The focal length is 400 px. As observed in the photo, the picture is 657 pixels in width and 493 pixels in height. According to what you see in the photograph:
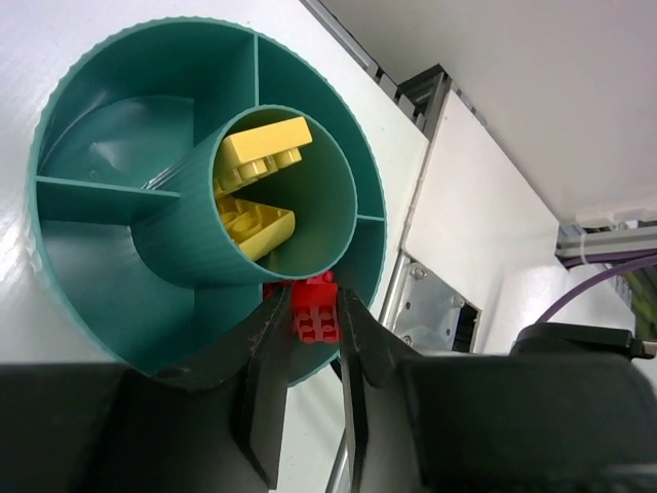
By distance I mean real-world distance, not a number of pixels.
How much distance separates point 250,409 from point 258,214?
0.331 feet

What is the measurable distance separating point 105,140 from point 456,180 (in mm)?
322

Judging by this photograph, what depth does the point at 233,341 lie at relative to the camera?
0.306 ft

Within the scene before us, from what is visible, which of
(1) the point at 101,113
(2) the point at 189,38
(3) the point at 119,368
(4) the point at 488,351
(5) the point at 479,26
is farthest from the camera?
(4) the point at 488,351

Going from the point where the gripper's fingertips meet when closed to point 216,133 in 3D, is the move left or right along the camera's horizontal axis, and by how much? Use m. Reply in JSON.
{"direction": "left", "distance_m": 0.031}

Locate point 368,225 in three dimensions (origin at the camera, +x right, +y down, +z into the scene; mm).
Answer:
(19, -11, 210)

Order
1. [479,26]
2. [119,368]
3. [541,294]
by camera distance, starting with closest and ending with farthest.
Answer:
[119,368]
[479,26]
[541,294]

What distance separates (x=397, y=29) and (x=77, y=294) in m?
0.36

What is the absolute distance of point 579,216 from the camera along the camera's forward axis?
0.54 metres

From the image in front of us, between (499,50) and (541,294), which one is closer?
(499,50)

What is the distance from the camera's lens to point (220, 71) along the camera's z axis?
7.45 inches

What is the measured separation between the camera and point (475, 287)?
16.21 inches

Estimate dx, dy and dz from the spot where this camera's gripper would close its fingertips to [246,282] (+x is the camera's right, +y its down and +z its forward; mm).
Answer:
(-25, -5, 2)

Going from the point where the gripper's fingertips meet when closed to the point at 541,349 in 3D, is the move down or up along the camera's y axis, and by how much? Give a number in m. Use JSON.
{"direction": "down", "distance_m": 0.041}

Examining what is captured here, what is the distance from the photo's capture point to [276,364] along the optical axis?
0.380 feet

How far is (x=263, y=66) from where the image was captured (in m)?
0.18

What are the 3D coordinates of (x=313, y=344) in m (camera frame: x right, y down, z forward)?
(-0.009, 0.045, 0.185)

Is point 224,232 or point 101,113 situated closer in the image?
point 224,232

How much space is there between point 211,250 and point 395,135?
0.884ft

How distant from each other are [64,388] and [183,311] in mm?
176

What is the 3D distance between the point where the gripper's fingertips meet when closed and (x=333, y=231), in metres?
0.03

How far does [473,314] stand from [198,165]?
0.35 metres

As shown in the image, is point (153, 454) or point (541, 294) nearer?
point (153, 454)

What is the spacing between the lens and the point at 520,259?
0.48 metres

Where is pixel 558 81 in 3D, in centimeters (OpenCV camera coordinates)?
(21.8, -15.9, 38.3)

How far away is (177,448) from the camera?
5.7 cm

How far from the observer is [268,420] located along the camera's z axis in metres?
0.11
